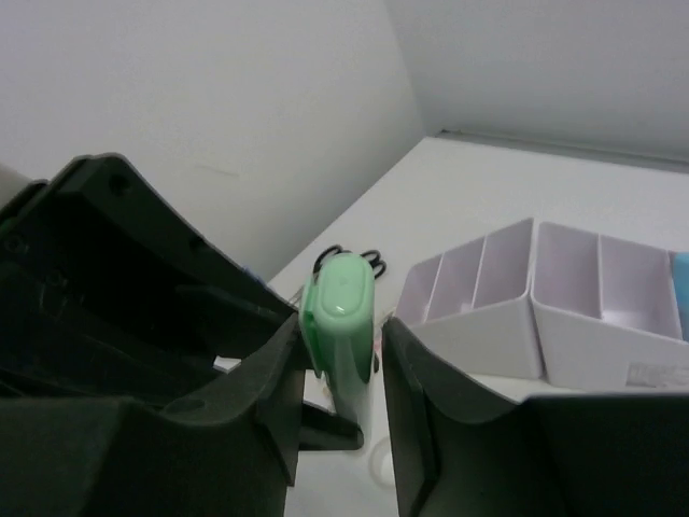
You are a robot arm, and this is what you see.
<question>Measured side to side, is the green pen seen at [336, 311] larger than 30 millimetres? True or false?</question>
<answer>False</answer>
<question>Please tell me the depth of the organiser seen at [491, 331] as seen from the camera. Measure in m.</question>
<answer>0.373 metres, roughly.</answer>
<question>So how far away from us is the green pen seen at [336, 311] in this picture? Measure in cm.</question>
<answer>Depth: 10.4 centimetres.</answer>
